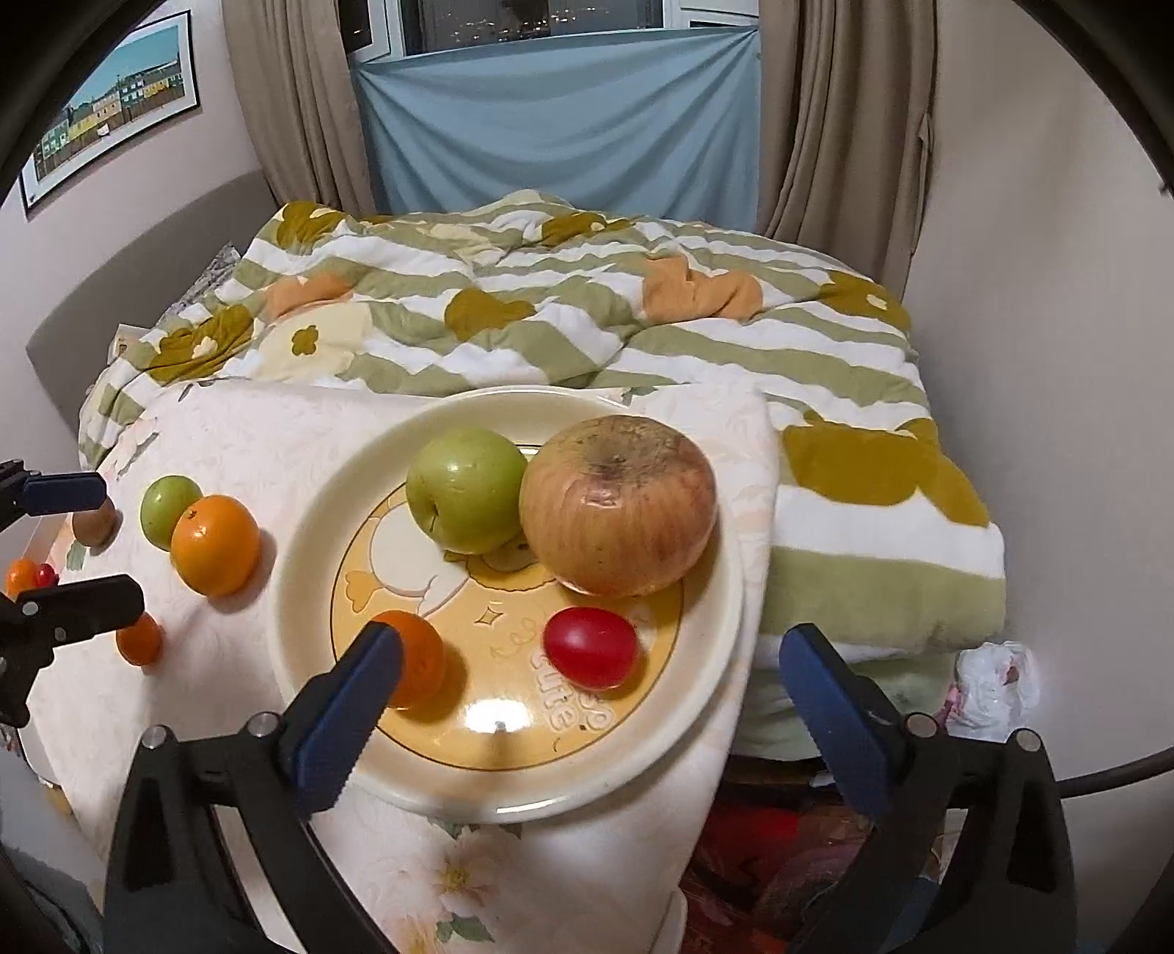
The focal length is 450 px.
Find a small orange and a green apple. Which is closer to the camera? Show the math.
Small orange: pixel (422, 677), depth ≈ 14.4 cm
Green apple: pixel (467, 475), depth ≈ 17.1 cm
Depths: 14.4 < 17.1
Closer: small orange
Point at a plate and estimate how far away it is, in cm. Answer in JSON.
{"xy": [511, 743], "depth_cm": 14.9}
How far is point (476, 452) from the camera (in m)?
0.17
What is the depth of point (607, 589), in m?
0.15
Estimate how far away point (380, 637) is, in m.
0.10
